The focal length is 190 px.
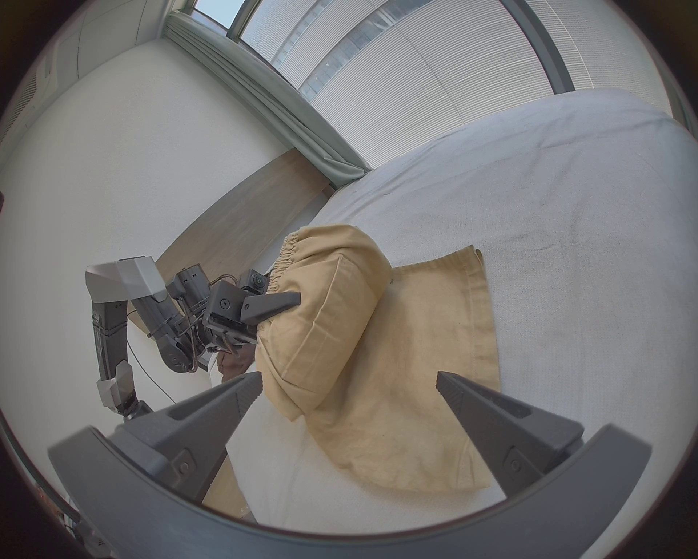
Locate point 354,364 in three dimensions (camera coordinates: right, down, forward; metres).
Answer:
(0.009, 0.112, 0.238)

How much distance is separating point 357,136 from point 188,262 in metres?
1.259

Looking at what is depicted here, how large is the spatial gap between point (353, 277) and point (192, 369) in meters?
0.277

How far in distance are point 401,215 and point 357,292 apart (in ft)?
1.041

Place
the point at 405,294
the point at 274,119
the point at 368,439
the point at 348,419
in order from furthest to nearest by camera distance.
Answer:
the point at 274,119 → the point at 405,294 → the point at 348,419 → the point at 368,439

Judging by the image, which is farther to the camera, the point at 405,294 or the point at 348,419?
the point at 405,294

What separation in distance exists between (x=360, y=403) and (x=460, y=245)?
0.251m

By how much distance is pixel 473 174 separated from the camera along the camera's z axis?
342 mm

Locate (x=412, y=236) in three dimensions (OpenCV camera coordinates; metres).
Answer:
(0.124, -0.084, 0.346)

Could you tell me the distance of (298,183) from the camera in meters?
1.197

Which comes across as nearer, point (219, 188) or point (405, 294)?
point (405, 294)

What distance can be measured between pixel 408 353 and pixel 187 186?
1.278 m

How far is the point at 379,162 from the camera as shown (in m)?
1.170

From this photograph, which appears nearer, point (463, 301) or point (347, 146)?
point (463, 301)

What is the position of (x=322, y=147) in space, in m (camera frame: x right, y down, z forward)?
(-0.170, -0.889, 1.105)

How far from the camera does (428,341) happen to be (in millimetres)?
193

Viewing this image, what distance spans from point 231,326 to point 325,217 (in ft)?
2.769

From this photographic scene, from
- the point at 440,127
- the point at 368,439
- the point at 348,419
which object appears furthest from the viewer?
the point at 440,127

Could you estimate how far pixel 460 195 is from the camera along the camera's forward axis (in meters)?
0.326

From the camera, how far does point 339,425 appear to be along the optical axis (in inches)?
7.39

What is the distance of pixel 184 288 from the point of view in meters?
0.205

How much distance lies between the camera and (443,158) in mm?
524

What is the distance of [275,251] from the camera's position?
1065 millimetres
